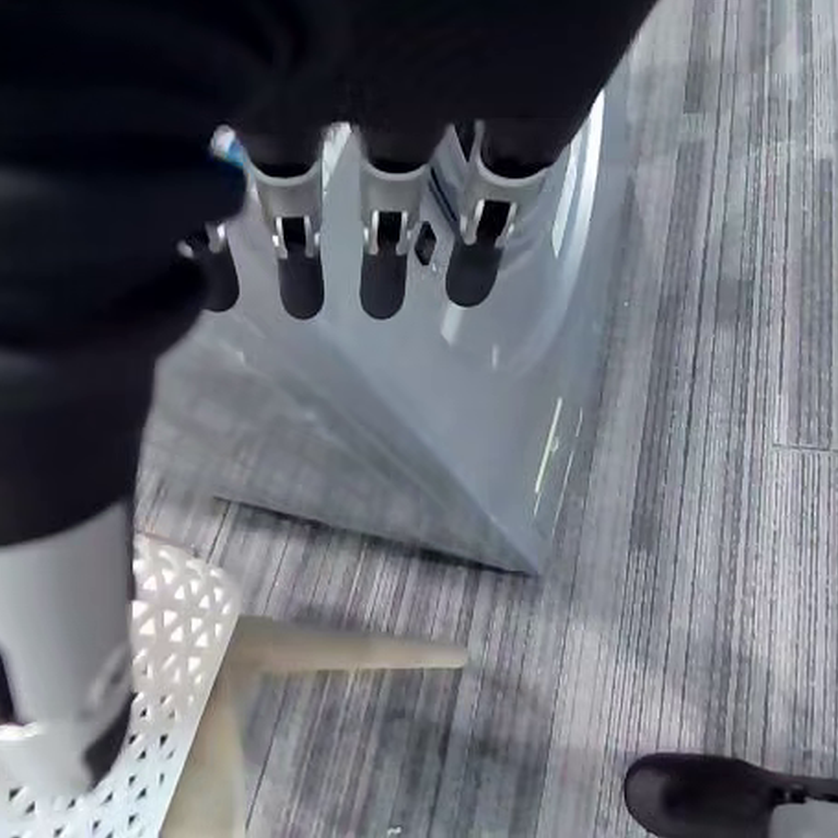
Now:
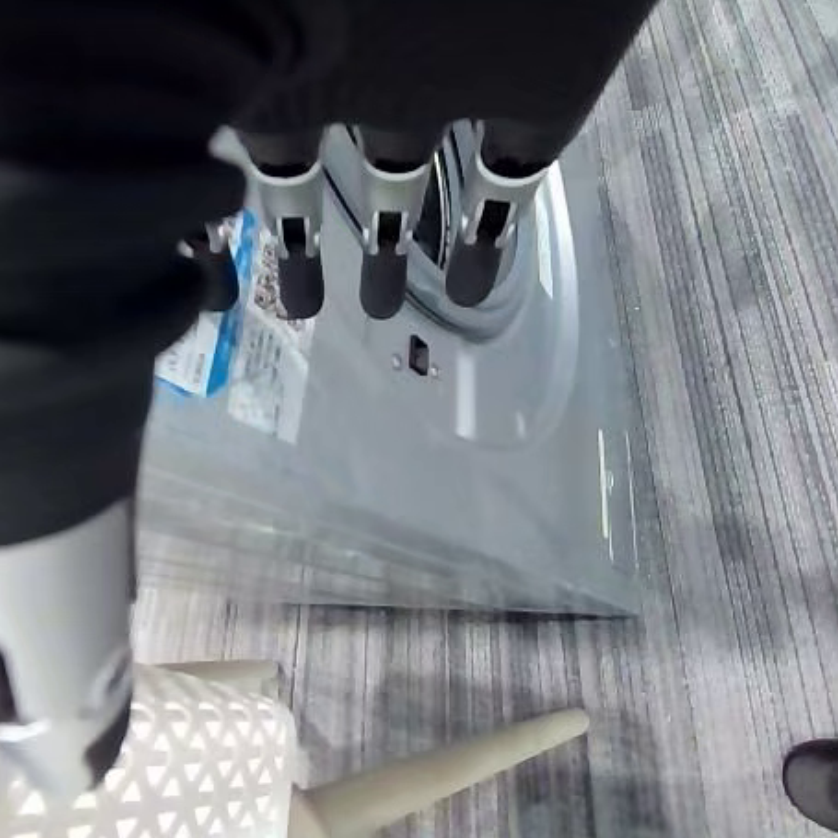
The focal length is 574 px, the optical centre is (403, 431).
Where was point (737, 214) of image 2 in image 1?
on the gripper
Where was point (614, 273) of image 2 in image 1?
on the gripper
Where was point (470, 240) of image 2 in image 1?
on the gripper
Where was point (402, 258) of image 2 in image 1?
on the gripper
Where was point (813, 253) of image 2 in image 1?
on the gripper
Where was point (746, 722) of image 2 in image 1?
on the gripper
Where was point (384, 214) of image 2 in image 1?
on the gripper
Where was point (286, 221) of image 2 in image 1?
on the gripper
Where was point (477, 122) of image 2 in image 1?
on the gripper
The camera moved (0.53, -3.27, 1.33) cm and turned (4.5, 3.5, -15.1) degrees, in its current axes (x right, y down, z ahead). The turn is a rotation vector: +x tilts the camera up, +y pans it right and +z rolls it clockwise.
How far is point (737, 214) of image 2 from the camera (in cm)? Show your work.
Same point in image 1: it moves with the camera, so can't triangulate
Depth ≈ 4.7 cm
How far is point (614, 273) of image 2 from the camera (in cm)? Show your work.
Same point in image 1: it moves with the camera, so can't triangulate
Depth ≈ 6.0 cm
